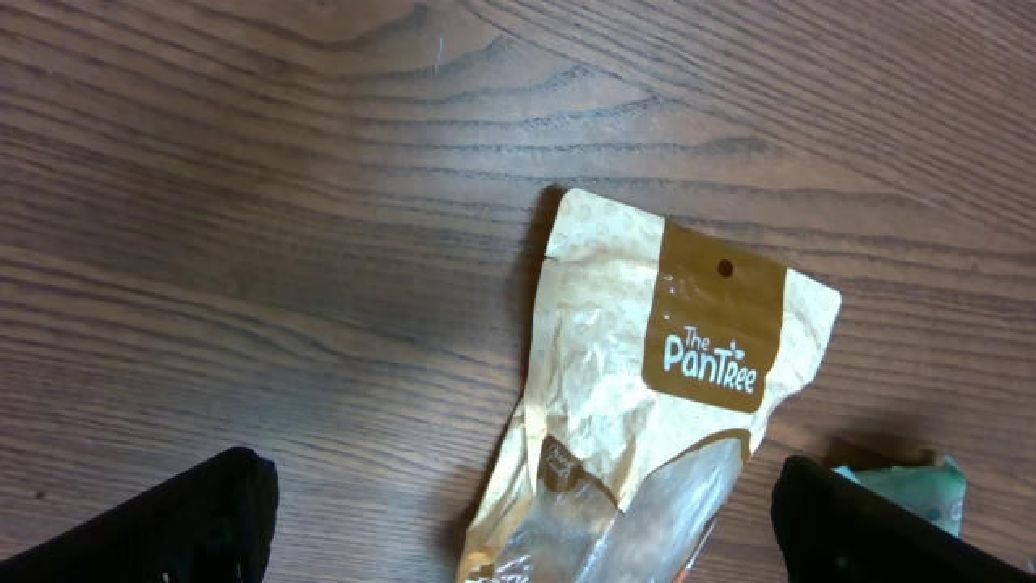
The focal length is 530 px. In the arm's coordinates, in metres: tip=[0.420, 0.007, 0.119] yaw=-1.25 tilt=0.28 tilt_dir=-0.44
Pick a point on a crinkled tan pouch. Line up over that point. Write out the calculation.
Crinkled tan pouch: at (682, 326)
Where the gripper would land: (456, 298)
Error right in the picture: about 0.084 m
Error up in the picture: about -0.007 m
Picture right, in the arm's axes = (cos(yaw), sin(yaw)) = (cos(-1.25), sin(-1.25)) = (0.315, -0.949)
Picture up, in the arm's axes = (-sin(yaw), cos(yaw)) = (0.949, 0.315)
Move = error right * picture right + error up * picture up = 0.084 * (0.315, -0.949) + (-0.007) * (0.949, 0.315) = (0.020, -0.082) m
Target = tip + move = (0.420, 0.007) + (0.020, -0.082) = (0.440, -0.075) m
Distance to move = sqrt(0.020^2 + (-0.082)^2) = 0.084 m
Lined up before the move (within 0.02 m)? 0.084 >= 0.02, so no
